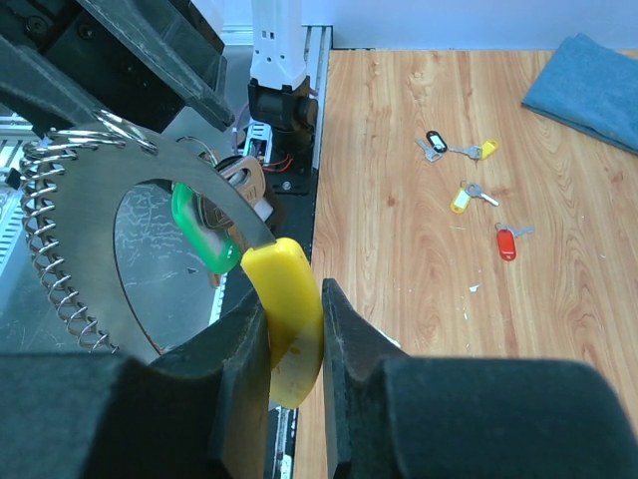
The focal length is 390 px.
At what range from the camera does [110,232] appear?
0.114m

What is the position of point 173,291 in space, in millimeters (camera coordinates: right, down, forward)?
(-202, 78, 550)

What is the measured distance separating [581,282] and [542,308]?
2.78 inches

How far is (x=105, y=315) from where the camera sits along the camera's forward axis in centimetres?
13.4

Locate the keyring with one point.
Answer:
(151, 164)

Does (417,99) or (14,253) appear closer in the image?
(14,253)

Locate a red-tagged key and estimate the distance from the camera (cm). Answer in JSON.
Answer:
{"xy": [506, 243], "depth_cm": 55.2}

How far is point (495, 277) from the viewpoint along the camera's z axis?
0.534 m

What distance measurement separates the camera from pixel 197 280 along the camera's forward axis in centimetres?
55.6

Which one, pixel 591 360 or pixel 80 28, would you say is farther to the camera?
pixel 591 360

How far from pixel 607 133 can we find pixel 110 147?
0.747 m

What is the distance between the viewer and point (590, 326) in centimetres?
49.8

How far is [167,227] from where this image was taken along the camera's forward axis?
0.598 meters

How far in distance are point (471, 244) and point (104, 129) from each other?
0.542m

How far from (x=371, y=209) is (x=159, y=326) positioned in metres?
0.349

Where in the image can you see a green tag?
(204, 232)

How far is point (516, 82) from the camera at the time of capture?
695 millimetres

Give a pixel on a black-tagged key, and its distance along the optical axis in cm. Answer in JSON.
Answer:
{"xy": [436, 139], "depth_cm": 64.4}

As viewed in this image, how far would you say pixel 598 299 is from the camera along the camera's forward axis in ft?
1.680

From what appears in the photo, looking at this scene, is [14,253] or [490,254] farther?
[14,253]

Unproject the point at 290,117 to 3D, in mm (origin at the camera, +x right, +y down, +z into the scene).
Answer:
(-35, -165, 533)
